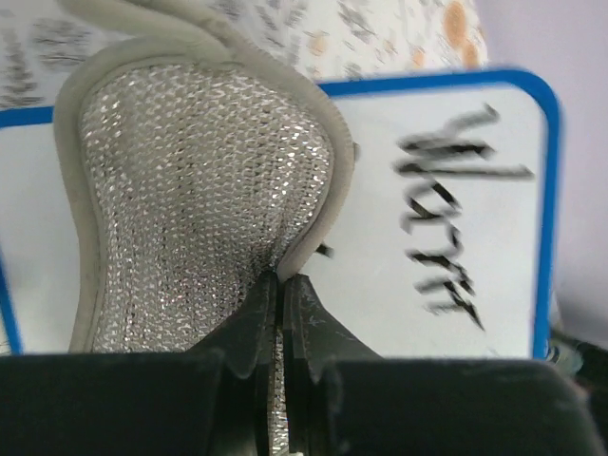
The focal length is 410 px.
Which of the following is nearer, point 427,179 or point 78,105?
point 78,105

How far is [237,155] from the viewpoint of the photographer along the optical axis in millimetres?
125

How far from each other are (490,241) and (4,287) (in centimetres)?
20.0

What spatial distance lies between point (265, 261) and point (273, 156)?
3.6 centimetres

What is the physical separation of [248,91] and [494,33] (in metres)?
0.396

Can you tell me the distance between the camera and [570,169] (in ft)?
1.651

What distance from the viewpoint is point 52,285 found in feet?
0.604

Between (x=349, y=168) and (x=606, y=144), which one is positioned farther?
(x=606, y=144)

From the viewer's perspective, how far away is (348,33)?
0.291 metres

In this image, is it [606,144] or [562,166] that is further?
[562,166]

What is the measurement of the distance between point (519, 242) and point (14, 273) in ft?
0.680

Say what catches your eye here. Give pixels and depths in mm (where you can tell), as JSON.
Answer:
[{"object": "grey silvery mesh cloth", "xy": [192, 200]}, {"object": "board", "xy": [401, 286], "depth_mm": 155}]

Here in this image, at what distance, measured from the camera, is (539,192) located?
0.146 meters

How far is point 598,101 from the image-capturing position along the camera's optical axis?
415 millimetres

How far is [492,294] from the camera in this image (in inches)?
6.07

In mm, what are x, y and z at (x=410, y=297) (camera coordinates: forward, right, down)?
(156, 40, 27)

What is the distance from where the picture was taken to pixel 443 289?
6.09 inches

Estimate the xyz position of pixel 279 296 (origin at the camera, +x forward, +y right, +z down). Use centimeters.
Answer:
(11.9, -0.7, 2.0)
